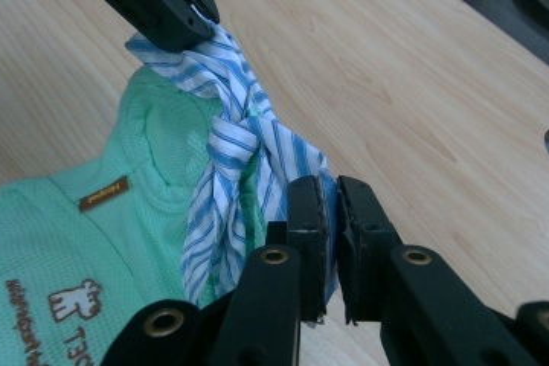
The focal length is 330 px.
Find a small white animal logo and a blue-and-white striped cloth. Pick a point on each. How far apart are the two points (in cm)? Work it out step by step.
Small white animal logo: pixel (73, 301), depth ≈ 17.7 cm
Blue-and-white striped cloth: pixel (208, 70), depth ≈ 13.2 cm
Difference in the image plane ≈ 13.8 cm
Depth difference = 17.7 - 13.2 = 4.5 cm
Distance = sqrt(difference in the image plane^2 + depth difference^2) = sqrt(13.8^2 + 4.5^2) = 14.5 cm
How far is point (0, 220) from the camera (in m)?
0.189
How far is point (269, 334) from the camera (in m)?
0.050
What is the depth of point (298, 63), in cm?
28.4
